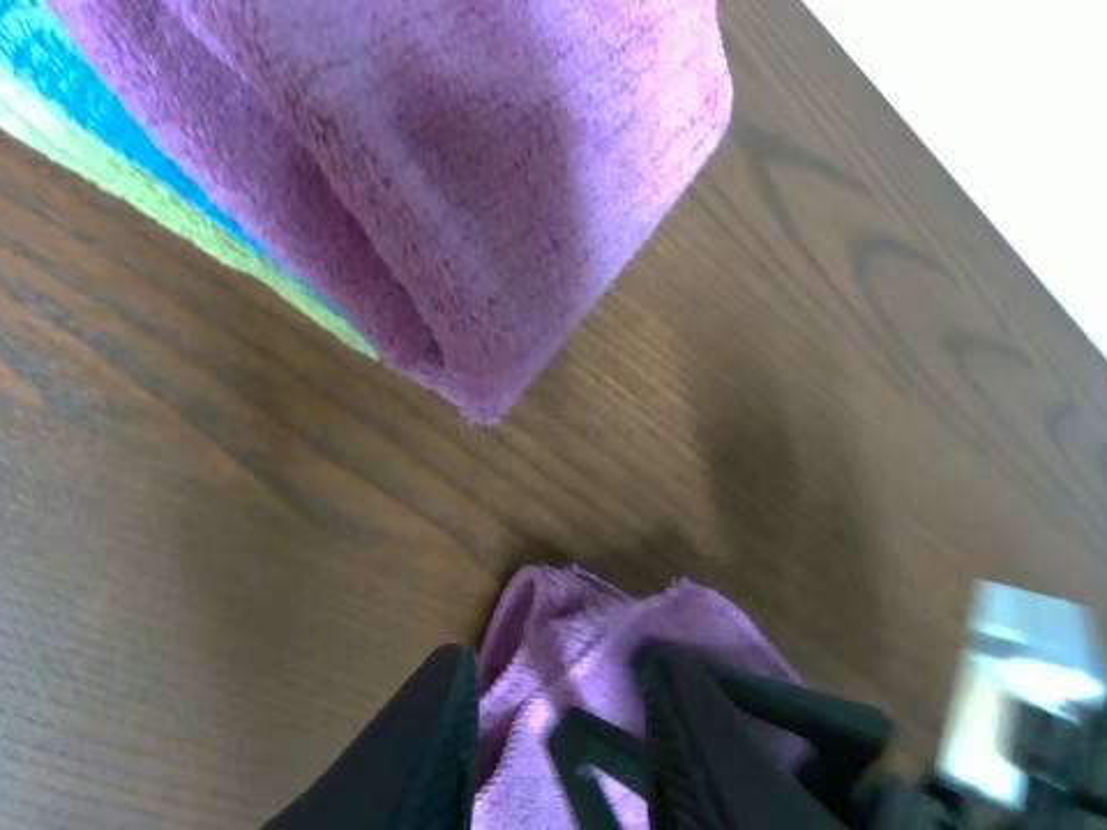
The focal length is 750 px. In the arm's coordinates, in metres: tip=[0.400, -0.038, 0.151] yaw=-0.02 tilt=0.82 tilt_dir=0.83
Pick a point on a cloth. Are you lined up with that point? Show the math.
Cloth: at (448, 146)
Going straight down, the gripper lands at: (242, 576)
Error right in the picture: about 0.018 m
Error up in the picture: about 0.104 m
Picture right, in the arm's axes = (cos(yaw), sin(yaw)) = (cos(-0.02), sin(-0.02)) = (1.000, -0.020)
Picture up, in the arm's axes = (-sin(yaw), cos(yaw)) = (0.020, 1.000)
Move = error right * picture right + error up * picture up = 0.018 * (1.000, -0.020) + 0.104 * (0.020, 1.000) = (0.020, 0.104) m
New position = tip + move = (0.400, -0.038) + (0.020, 0.104) = (0.420, 0.066) m
Distance to move = sqrt(0.020^2 + 0.104^2) = 0.106 m
Lined up (within 0.02 m)? 0.106 >= 0.02, so no
